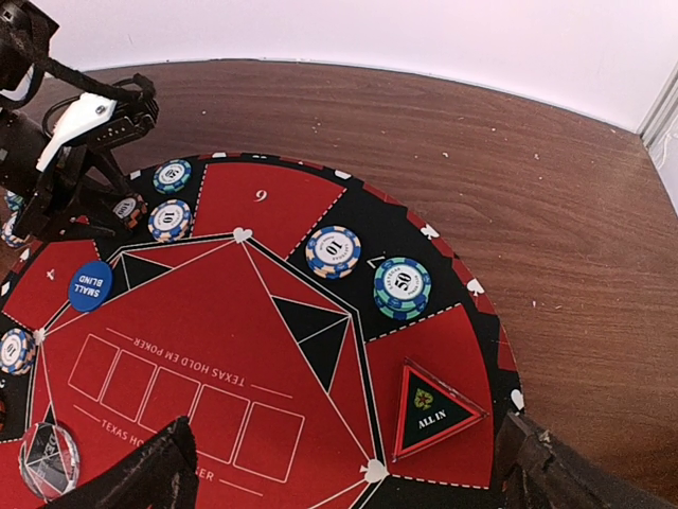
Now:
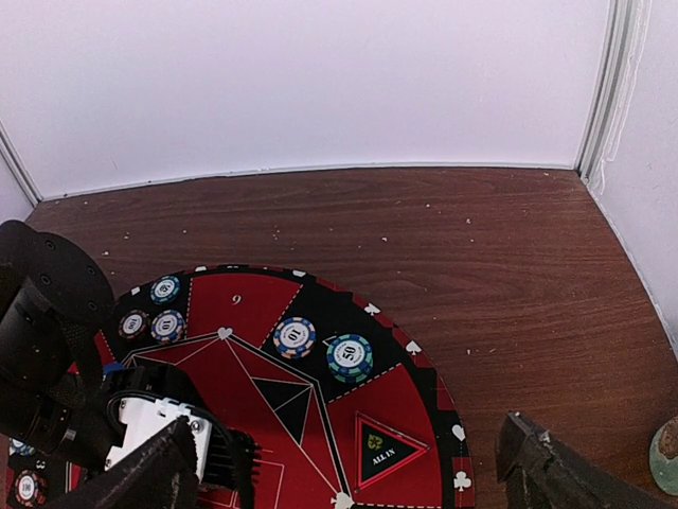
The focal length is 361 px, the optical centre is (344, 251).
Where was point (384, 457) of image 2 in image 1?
[432, 420]
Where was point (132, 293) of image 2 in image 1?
[131, 177]
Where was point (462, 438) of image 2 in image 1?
[520, 407]
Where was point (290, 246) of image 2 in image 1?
[333, 143]
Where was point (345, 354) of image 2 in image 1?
[399, 282]
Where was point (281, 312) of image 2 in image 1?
[317, 218]
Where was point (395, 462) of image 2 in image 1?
[445, 428]
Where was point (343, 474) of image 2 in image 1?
[380, 436]
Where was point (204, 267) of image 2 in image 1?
[224, 154]
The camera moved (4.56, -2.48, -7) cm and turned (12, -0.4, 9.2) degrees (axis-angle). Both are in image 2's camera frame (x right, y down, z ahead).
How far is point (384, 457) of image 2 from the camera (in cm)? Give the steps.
In image 1: (432, 420)
Lens distortion: too large to triangulate
Depth by eye ≈ 25.1 cm
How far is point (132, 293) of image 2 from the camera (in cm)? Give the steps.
In image 1: (131, 177)
Lens distortion: too large to triangulate
Depth by eye ≈ 40.2 cm
